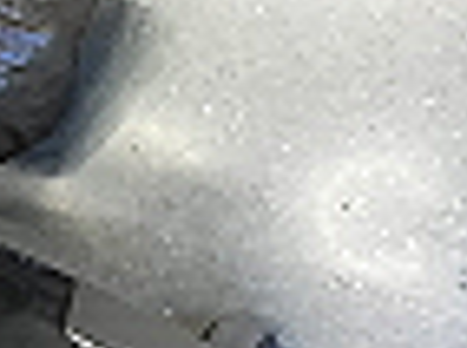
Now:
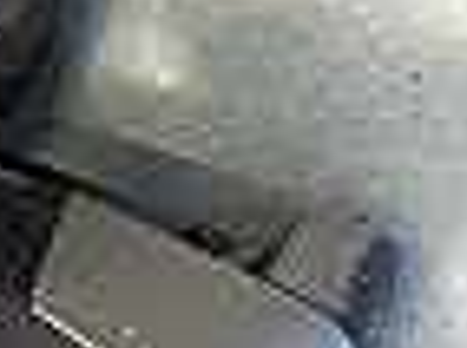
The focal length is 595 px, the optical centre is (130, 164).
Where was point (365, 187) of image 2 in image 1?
[261, 306]
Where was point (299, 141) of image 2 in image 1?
[221, 271]
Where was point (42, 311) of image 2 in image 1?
[72, 333]
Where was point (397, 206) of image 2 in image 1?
[281, 321]
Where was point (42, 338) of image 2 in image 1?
out of view
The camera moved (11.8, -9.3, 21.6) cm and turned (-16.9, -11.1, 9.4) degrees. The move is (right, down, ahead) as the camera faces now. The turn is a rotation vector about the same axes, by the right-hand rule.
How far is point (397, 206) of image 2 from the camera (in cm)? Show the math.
In image 1: (281, 321)
Lens distortion: small
With the camera's turn undone = (281, 321) rotated by (16.9, 11.1, -9.4) degrees = (416, 109)
Parallax in y = 109 - 206 = -97 px
Pixels from centre = 109 - 164 = -55 px
Depth = (focal length * move down - pixels from centre * move ahead) / parallax = (595 * (-9.3) - (-55) * 21.6) / (-97) = (-5533.5 - (-1188)) / (-97) = -4345.5 / (-97) = 44.8 cm
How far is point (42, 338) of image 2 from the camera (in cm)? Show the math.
In image 1: out of view, so can't triangulate
Depth by eye: about 34.4 cm
